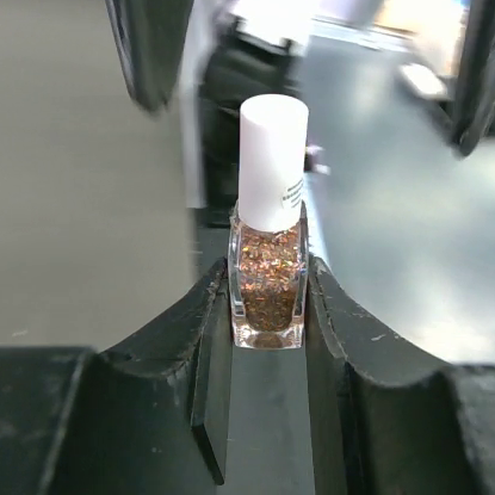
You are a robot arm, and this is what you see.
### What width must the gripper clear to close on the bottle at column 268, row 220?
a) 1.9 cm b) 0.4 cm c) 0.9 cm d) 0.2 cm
a

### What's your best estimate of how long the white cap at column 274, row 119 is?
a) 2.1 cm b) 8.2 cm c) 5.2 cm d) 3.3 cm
d

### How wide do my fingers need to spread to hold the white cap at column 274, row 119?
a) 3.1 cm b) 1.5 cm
b

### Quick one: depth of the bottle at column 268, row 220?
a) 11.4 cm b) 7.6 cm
a

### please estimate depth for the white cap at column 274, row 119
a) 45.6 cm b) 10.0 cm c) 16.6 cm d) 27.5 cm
b

